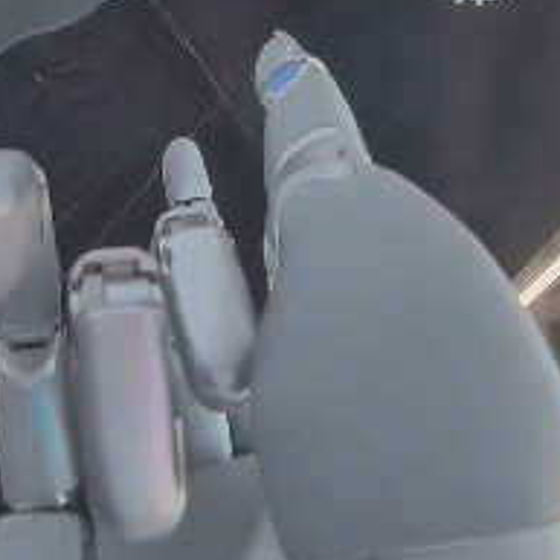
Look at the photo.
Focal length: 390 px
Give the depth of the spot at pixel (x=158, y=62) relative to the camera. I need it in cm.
about 83.0 cm
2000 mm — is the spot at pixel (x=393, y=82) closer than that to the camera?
yes
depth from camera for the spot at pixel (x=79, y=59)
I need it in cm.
about 70.6 cm
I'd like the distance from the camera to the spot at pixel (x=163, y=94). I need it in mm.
about 835 mm
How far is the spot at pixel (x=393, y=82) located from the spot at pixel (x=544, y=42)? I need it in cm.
about 37.6 cm
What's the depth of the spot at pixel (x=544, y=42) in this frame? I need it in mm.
about 701 mm
